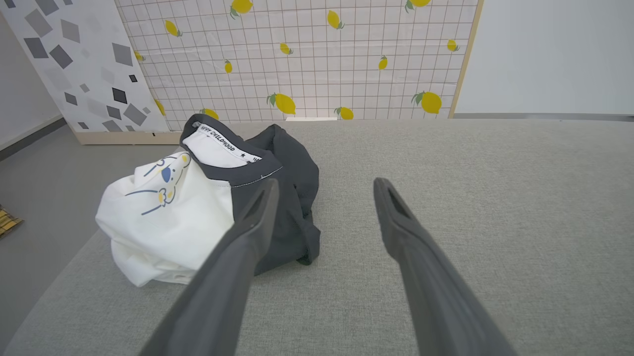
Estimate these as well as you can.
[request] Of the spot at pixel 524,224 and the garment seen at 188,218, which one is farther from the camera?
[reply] the spot at pixel 524,224
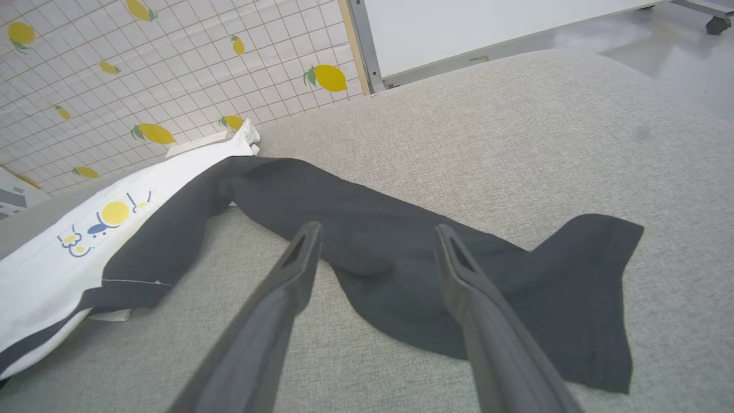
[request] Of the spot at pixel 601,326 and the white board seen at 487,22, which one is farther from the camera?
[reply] the white board seen at 487,22
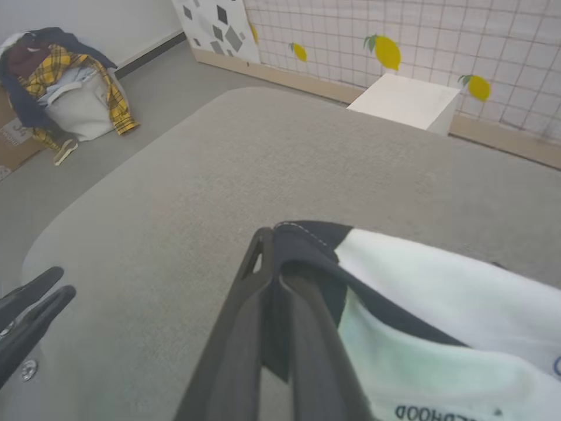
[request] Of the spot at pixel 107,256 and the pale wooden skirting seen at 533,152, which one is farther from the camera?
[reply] the pale wooden skirting seen at 533,152
